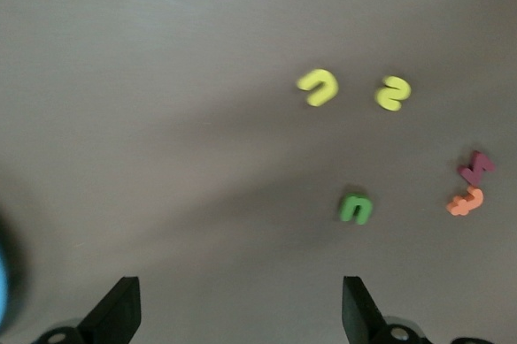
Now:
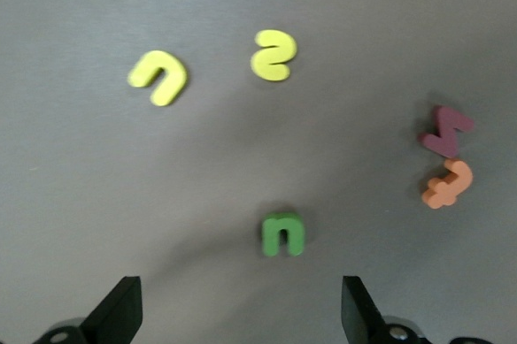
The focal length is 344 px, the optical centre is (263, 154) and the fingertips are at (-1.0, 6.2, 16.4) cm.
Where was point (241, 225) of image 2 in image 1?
[330, 196]
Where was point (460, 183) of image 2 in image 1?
[474, 203]
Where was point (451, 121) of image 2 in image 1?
[482, 163]
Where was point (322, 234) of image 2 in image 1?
[379, 214]
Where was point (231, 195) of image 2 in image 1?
[331, 175]
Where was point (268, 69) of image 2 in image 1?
[387, 101]
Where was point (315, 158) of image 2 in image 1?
[392, 165]
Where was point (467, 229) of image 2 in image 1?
[467, 233]
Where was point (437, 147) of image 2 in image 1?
[468, 177]
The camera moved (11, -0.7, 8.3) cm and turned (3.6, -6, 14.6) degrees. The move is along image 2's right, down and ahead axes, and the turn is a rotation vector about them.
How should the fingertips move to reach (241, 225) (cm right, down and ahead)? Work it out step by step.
Match in image 1: (330, 196)
Lens distortion: small
With the camera's turn undone = (330, 196) rotated by (-3.6, 6, -14.6) degrees = (380, 196)
Disparity in x = 380 − 241 = 139 px
Pixels from centre = 380 − 263 = 117 px
Depth = (focal length × move right − pixels from centre × move ahead) / disparity = (344 × 11 − 117 × 8.3) / 139 = (3784 − 971.1) / 139 = 2812.9 / 139 = 20.2 cm
Right of the camera = (x − centre x) × depth / focal length = (241 − 263) × 20.2 / 344 = -1.3 cm
Down from the camera = (y − centre y) × depth / focal length = (225 − 154) × 20.2 / 344 = 4.2 cm
From the fingertips = (right, down, depth) − fingertips = (-1.3, 4.2, 20.2) − (-1.0, 6.2, 16.4) = (-0.3, -2.0, 3.8) cm
Between the fingers? no
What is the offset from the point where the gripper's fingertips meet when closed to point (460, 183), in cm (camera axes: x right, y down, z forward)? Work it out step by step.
Match in image 1: (474, 203)
Lens distortion: small
With the camera's turn undone = (474, 203) rotated by (-3.6, 6, -14.6) degrees = (538, 165)
Disparity in x = 538 − 460 = 78 px
Pixels from centre = 538 − 263 = 275 px
Depth = (focal length × move right − pixels from centre × move ahead) / disparity = (344 × 11 − 275 × 8.3) / 78 = (3784 − 2282.5) / 78 = 1501.5 / 78 = 19.2 cm
Right of the camera = (x − centre x) × depth / focal length = (460 − 263) × 19.2 / 344 = 11.0 cm
Down from the camera = (y − centre y) × depth / focal length = (183 − 154) × 19.2 / 344 = 1.6 cm
From the fingertips = (right, down, depth) − fingertips = (11.0, 1.6, 19.2) − (-1.0, 6.2, 16.4) = (12.0, -4.6, 2.8) cm
Between the fingers? no
